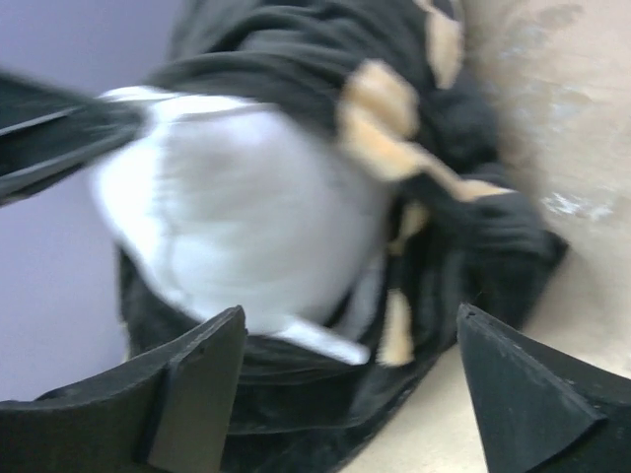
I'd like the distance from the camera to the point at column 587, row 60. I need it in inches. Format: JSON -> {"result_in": 12.0}
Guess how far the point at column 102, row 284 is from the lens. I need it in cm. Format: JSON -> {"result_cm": 70.9}
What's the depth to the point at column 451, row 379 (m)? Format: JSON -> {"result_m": 0.308}
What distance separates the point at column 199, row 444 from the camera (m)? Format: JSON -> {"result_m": 0.107}
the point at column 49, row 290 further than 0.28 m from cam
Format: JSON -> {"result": true}
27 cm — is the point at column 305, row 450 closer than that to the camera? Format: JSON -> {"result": false}
